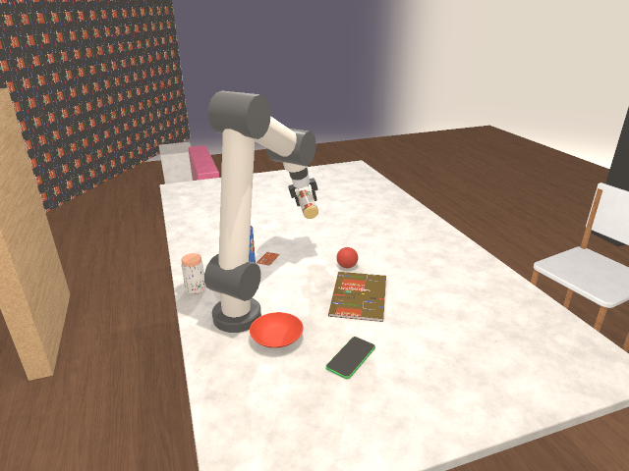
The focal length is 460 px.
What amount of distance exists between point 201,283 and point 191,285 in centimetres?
3.4

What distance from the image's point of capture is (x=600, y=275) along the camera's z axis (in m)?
2.400

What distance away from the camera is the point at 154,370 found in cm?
245.7

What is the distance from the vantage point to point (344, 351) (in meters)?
1.233

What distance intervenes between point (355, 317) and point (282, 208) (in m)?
0.839

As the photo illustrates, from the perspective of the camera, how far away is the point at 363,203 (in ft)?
6.957

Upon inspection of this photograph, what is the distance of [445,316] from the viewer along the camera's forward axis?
137.8 cm

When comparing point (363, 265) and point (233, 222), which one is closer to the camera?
point (233, 222)

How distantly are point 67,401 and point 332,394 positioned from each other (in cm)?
176.0

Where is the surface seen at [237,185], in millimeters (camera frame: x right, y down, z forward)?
(-198, -127, 1194)

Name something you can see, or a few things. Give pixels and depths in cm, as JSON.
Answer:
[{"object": "bowl", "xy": [276, 330], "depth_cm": 132.1}, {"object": "phone", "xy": [350, 357], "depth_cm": 121.3}, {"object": "can", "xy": [307, 202], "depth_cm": 157.9}, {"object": "jar", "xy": [193, 274], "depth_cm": 144.7}]

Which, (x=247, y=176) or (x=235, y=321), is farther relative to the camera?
(x=235, y=321)

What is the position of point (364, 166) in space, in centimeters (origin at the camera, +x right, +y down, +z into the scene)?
(27.5, -38.4, 257.7)

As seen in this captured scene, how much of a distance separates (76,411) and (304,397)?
5.374 ft

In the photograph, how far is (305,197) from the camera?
1.599m

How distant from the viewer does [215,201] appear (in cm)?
215.3

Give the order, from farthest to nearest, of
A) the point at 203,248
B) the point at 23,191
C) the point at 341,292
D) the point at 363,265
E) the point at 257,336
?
the point at 23,191 → the point at 203,248 → the point at 363,265 → the point at 341,292 → the point at 257,336

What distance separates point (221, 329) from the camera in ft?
4.327
